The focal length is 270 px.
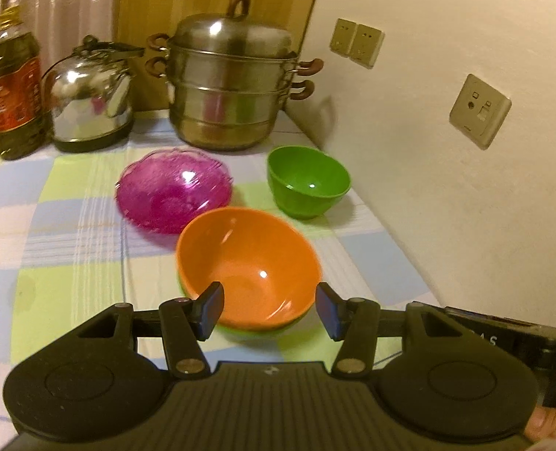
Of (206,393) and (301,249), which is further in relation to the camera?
(301,249)

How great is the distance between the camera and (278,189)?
1.425 ft

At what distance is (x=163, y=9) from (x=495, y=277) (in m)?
0.872

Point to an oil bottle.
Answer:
(12, 84)

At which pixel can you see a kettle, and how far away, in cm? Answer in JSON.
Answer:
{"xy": [91, 99], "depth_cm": 42.0}

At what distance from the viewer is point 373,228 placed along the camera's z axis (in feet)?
1.677

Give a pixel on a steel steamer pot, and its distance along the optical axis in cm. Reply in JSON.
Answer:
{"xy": [230, 81], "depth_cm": 45.7}

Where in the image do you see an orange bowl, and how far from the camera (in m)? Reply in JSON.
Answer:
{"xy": [247, 266], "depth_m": 0.341}

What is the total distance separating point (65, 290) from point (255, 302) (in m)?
0.261

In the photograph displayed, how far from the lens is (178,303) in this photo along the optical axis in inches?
3.85

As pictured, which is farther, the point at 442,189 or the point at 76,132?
the point at 76,132

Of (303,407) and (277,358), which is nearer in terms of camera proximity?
(303,407)

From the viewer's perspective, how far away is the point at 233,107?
49.7 cm

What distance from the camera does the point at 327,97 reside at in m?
0.634

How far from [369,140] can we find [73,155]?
64.3 cm

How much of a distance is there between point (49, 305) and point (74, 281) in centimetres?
5.4

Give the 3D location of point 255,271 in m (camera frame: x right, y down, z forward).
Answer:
(-0.029, 0.058, 0.341)

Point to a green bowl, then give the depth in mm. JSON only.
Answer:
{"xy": [257, 333], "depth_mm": 238}

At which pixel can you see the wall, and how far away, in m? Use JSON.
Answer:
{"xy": [443, 172], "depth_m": 0.388}

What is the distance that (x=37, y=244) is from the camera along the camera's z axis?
30.3 cm

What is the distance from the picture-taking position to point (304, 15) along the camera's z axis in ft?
2.006

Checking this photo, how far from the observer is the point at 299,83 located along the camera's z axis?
58.2 cm

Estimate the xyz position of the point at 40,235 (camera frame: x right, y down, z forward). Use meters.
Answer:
(-0.377, 0.018, 0.315)
